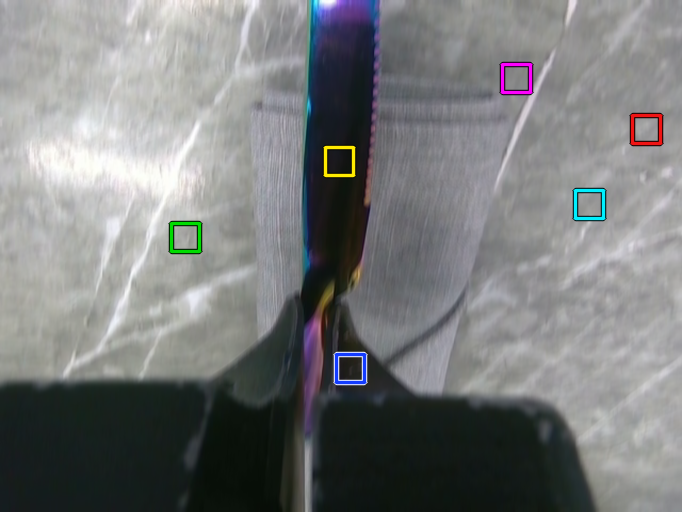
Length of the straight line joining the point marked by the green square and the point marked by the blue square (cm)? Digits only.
10.8
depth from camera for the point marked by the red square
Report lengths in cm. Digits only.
17.4
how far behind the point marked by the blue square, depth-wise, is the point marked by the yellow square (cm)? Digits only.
3.5
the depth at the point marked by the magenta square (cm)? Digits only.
15.6
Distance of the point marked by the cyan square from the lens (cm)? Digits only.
18.7
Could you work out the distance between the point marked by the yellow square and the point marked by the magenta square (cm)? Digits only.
8.6
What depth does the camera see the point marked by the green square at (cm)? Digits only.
16.6
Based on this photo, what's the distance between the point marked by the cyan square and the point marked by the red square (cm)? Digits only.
3.6
